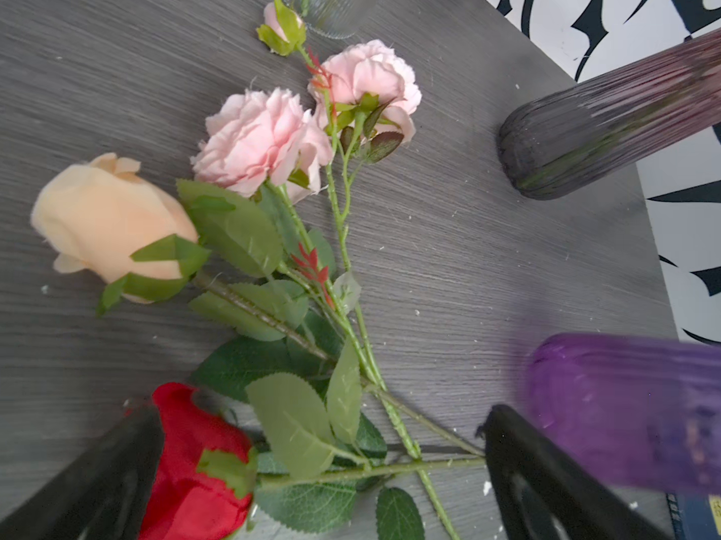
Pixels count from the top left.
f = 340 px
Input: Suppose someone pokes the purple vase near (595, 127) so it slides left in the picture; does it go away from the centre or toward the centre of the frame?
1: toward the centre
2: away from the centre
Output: 1
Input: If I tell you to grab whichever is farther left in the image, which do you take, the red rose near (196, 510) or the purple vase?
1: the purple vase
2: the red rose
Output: 2
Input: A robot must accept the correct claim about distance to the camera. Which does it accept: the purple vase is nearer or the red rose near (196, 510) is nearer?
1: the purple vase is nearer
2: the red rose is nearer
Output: 2
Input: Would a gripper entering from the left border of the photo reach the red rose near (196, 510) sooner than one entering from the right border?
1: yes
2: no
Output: 1
